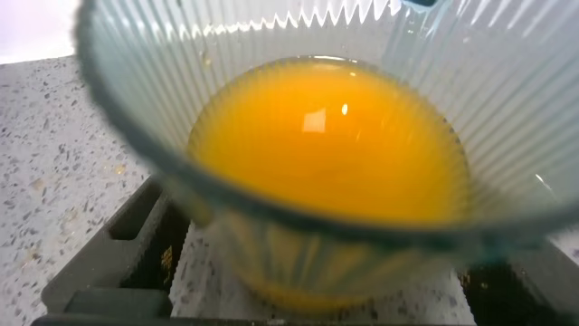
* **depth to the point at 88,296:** 6.1 centimeters.
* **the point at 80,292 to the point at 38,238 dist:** 9.5 centimeters.
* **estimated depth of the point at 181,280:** 12.2 centimeters.
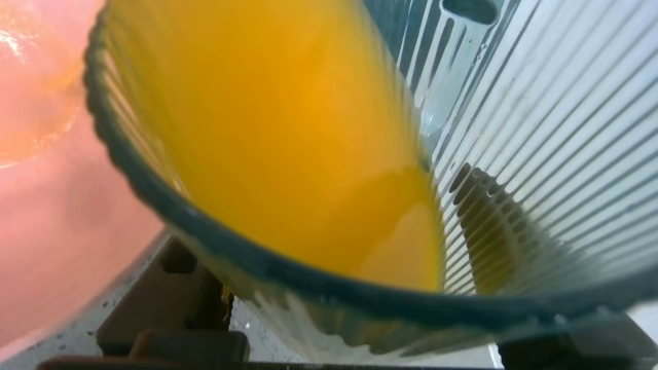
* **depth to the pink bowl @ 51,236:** 10.4 centimeters.
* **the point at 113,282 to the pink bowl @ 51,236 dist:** 3.7 centimeters.
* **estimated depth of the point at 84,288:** 8.5 centimeters.
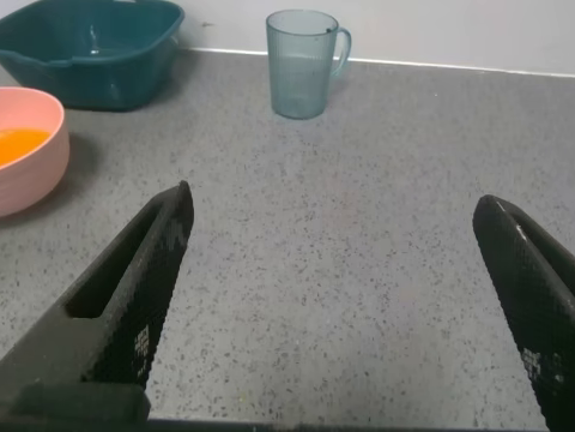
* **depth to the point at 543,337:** 8.4 centimeters.
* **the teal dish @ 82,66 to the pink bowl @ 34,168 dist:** 16.4 centimeters.
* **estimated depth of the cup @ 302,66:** 44.6 centimeters.
